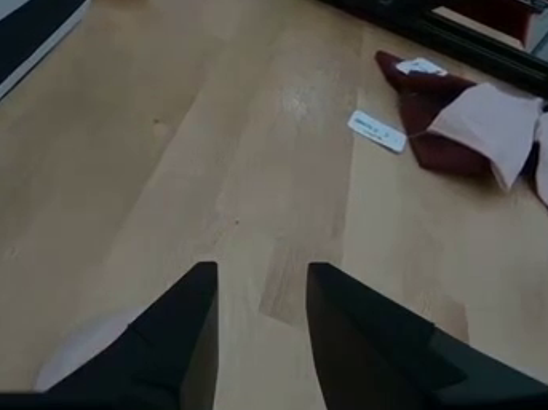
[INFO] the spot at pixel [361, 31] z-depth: 23.5 inches.
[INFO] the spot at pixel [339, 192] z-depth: 14.6 inches.
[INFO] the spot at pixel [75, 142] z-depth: 12.1 inches.
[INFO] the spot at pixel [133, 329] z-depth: 2.9 inches.
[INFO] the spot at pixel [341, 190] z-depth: 14.7 inches.
